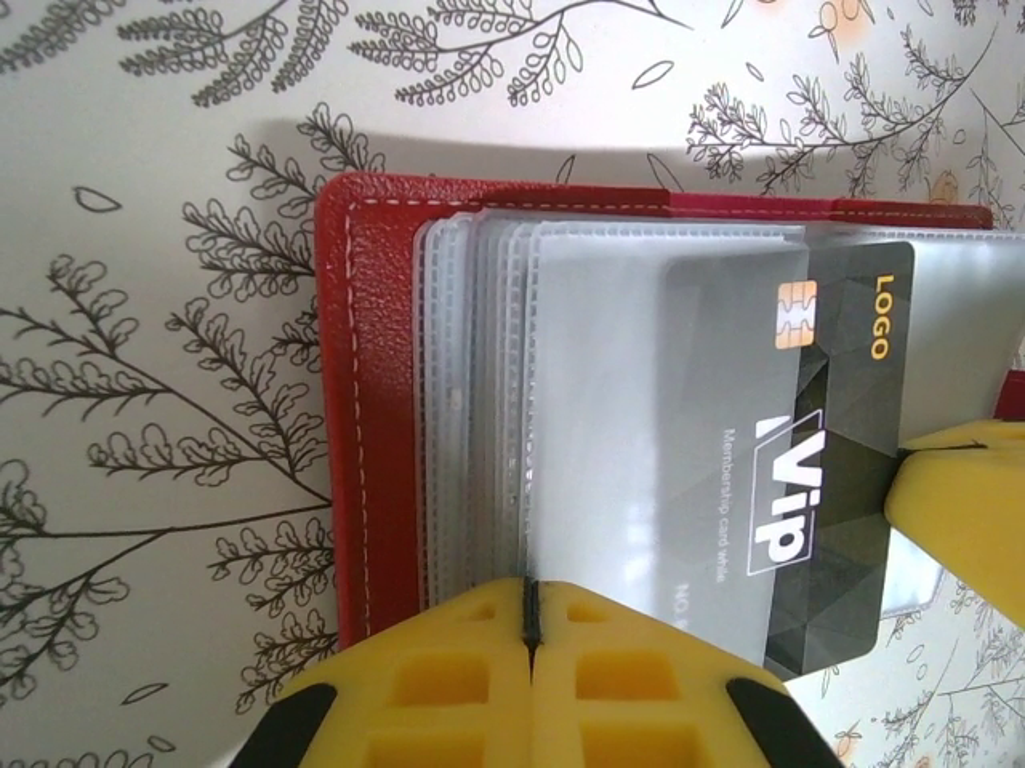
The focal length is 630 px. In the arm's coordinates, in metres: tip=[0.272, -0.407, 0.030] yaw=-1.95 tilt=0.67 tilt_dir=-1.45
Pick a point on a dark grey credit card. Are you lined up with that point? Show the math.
Dark grey credit card: pixel (809, 464)
Where the gripper would land if lowered vertically: (483, 579)
Gap right in the image ≈ 0.053 m
Gap up in the image ≈ 0.017 m
Image right, in the arm's axes = (cos(yaw), sin(yaw)) = (cos(-1.95), sin(-1.95)) = (-0.370, -0.929)
Image up, in the arm's axes = (-sin(yaw), cos(yaw)) = (0.929, -0.370)
Move = gap right × image right + gap up × image up = 0.053 × (-0.370, -0.929) + 0.017 × (0.929, -0.370) = (-0.004, -0.056) m
Target = tip + move = (0.272, -0.407) + (-0.004, -0.056) = (0.268, -0.463) m
Distance to move = √((-0.004)² + (-0.056)²) = 0.056 m
Lined up (within 0.02 m)? 0.056 ≥ 0.02, so no
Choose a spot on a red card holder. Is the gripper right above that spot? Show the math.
Red card holder: pixel (372, 400)
Where the gripper would land if lowered vertically: (483, 579)
Gap right in the image ≈ -0.021 m
Gap up in the image ≈ 0.034 m
Image right, in the arm's axes = (cos(yaw), sin(yaw)) = (cos(-1.95), sin(-1.95)) = (-0.370, -0.929)
Image up, in the arm's axes = (-sin(yaw), cos(yaw)) = (0.929, -0.370)
Move = gap right × image right + gap up × image up = -0.021 × (-0.370, -0.929) + 0.034 × (0.929, -0.370) = (0.039, 0.007) m
Target = tip + move = (0.272, -0.407) + (0.039, 0.007) = (0.311, -0.400) m
Distance to move = √(0.039² + 0.007²) = 0.040 m
Lined up (within 0.02 m)? 0.040 ≥ 0.02, so no
